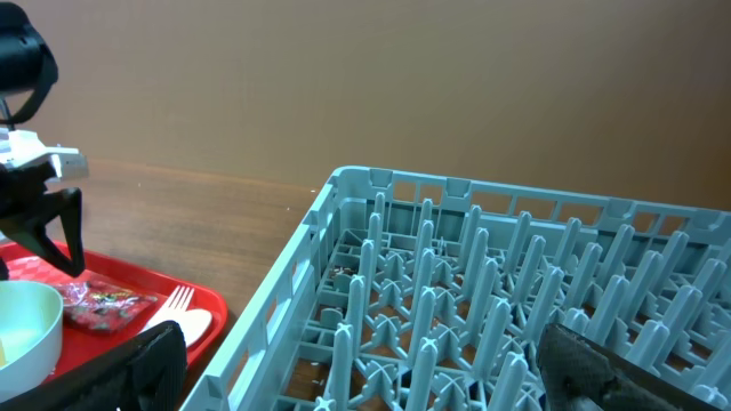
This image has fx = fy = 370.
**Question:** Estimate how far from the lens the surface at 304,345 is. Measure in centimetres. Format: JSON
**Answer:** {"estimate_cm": 31.4}

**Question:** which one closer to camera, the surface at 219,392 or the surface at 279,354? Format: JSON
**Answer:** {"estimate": "surface at 219,392"}

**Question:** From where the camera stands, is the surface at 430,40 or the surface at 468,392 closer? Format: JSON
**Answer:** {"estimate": "surface at 468,392"}

